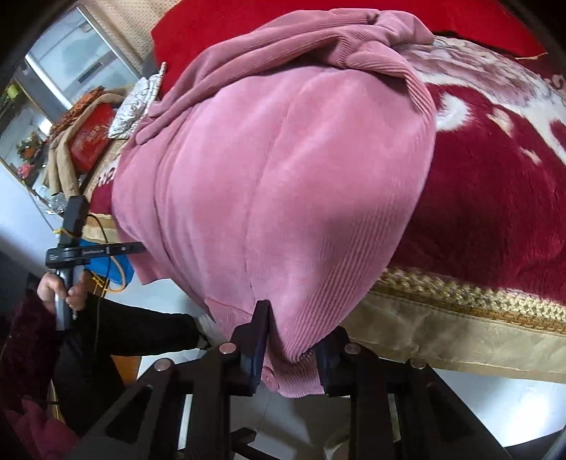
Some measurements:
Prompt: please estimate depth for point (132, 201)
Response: 20.9 centimetres.

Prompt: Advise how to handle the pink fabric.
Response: Pinch a fold gently and lift slowly.

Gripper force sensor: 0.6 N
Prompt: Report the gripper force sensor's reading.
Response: 0.6 N

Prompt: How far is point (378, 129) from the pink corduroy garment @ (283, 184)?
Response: 5.1 centimetres.

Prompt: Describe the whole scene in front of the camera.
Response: A pink ribbed piece of fabric hangs over the edge of a bed or couch covered in a dark red and cream patterned spread with gold trim. Black gripper fingers are at the bottom of the view, close to the hanging fabric. On the left, a person's hand holds a black device with an orange cable, and cushions and other household items are behind it.

